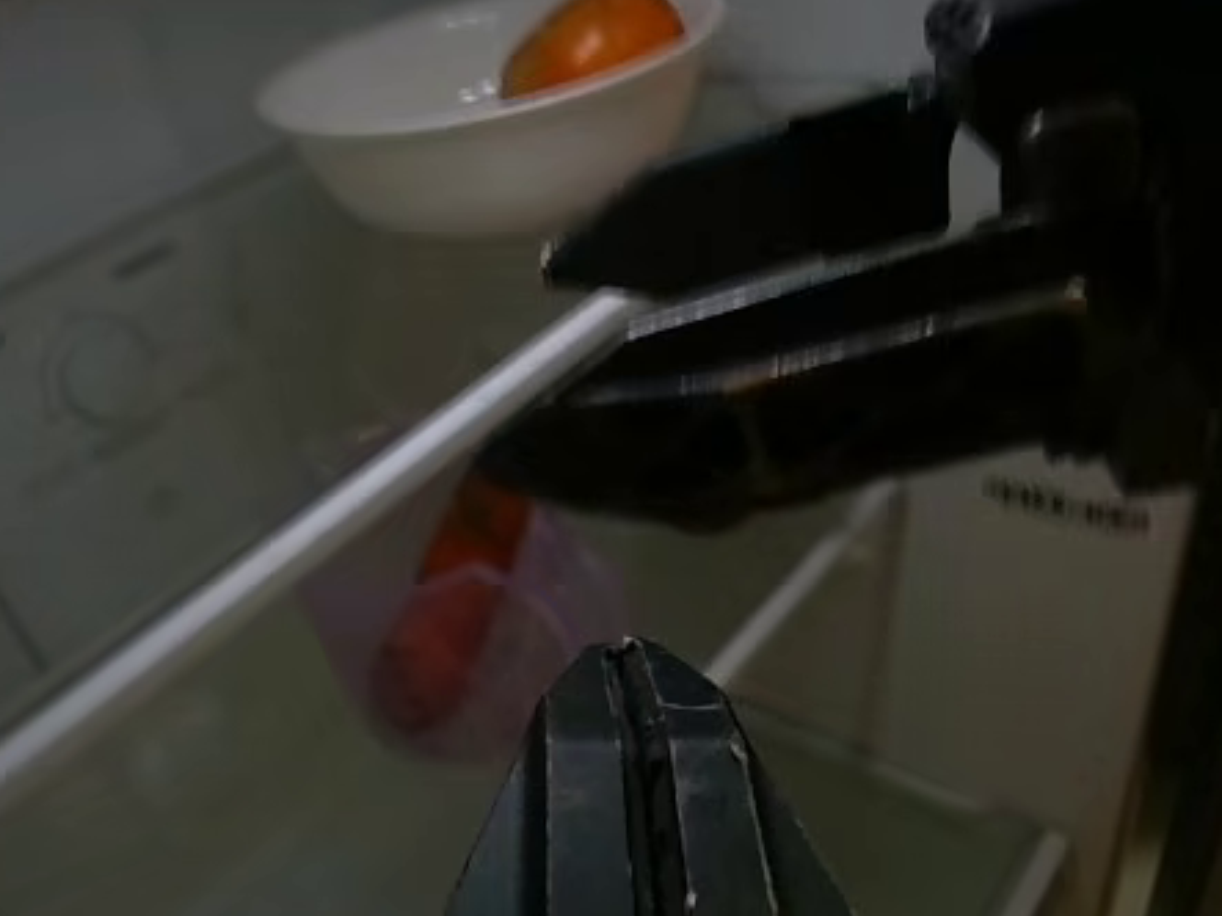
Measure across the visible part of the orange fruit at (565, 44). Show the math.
True size ≈ 6.3 cm
Edge pixels: (504, 73), (665, 0)
Size in pixels = √((665 - 504)² + (73 - 0)²) = 177 px
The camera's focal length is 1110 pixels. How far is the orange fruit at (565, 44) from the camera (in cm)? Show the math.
Depth = focal length · true size / size in pixels = 1110 · 6.3 / 177 = 39.5 cm
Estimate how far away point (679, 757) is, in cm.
8.3
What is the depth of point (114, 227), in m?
0.497
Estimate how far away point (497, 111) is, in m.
0.342
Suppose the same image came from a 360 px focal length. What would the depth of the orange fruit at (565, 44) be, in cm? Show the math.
Depth = focal length · true size / size in pixels = 360 · 6.3 / 177 = 12.8 cm
